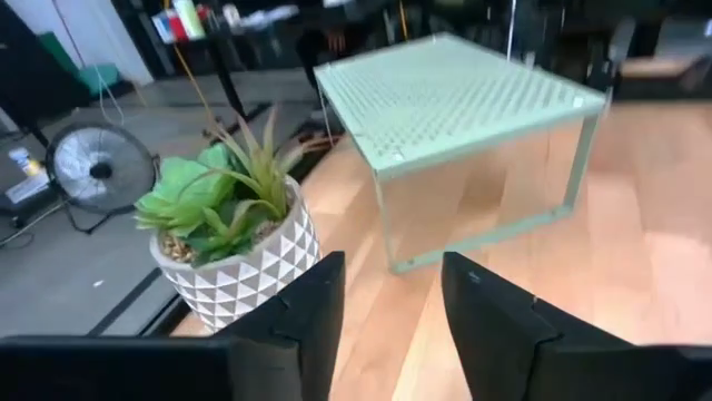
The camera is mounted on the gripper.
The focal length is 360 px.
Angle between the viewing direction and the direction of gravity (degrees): 55
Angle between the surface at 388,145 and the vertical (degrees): 89
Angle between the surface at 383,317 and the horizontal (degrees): 0
